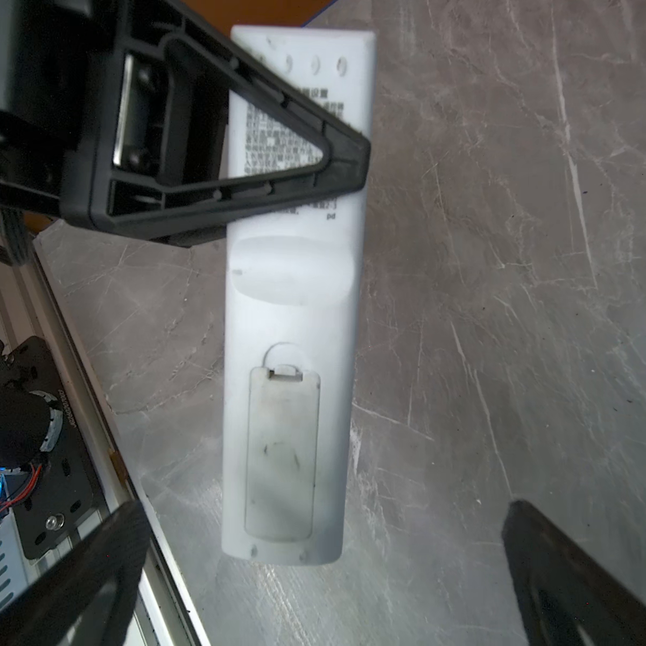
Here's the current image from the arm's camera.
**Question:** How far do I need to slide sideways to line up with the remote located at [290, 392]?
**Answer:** About 0.012 m to the left, I think.

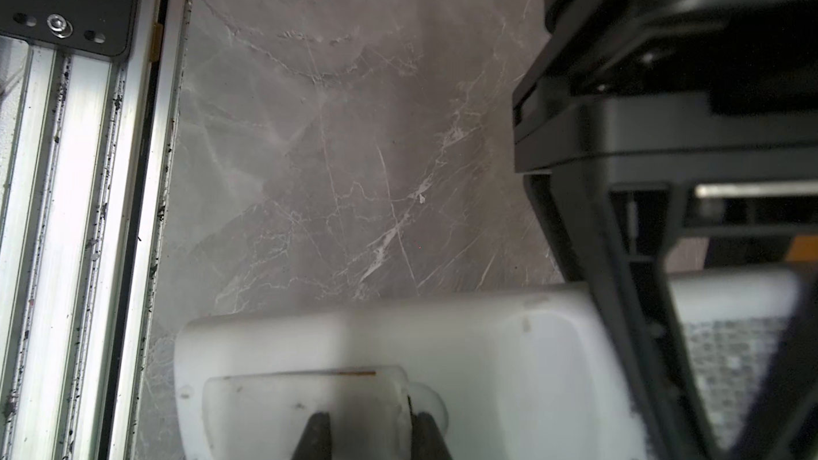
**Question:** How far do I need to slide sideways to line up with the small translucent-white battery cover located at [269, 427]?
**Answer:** About 0.028 m to the left, I think.

